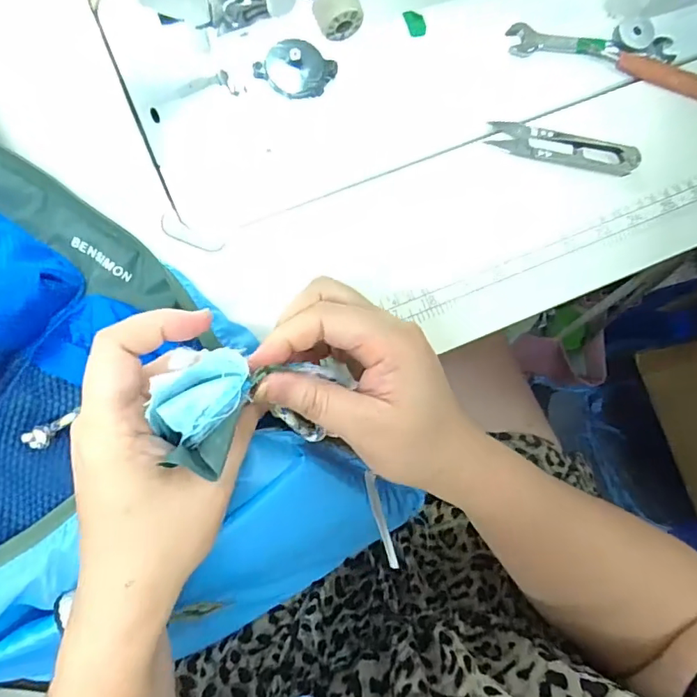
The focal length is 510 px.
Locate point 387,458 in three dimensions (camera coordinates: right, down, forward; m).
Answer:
(0.017, 0.050, 0.229)

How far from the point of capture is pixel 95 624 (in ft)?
0.683

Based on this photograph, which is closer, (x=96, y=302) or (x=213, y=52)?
(x=96, y=302)

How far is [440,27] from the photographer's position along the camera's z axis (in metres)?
0.347

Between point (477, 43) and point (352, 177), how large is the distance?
132 millimetres

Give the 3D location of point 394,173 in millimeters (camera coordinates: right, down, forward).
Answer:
(31, -116, 335)

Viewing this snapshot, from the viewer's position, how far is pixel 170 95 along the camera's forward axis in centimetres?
32.0

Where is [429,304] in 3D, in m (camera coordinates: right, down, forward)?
(0.050, -0.028, 0.316)

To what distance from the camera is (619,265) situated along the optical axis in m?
0.332

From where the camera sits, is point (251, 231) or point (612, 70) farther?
point (612, 70)

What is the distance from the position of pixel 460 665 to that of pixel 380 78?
0.360 metres

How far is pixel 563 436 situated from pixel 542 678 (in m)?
0.526

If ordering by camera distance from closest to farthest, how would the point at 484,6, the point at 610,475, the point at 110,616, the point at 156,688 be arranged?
the point at 110,616, the point at 156,688, the point at 484,6, the point at 610,475

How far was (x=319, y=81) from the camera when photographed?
32.8 centimetres

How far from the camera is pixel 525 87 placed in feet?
1.153

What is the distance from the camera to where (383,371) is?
0.220 metres

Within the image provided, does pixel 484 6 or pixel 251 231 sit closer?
pixel 251 231

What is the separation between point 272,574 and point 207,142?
0.290 m

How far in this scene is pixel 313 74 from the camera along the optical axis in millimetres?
326

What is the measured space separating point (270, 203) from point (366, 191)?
6.3 cm

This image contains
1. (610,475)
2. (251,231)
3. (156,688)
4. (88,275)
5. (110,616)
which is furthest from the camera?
(610,475)

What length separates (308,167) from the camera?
328 mm

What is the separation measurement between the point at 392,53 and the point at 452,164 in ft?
0.279
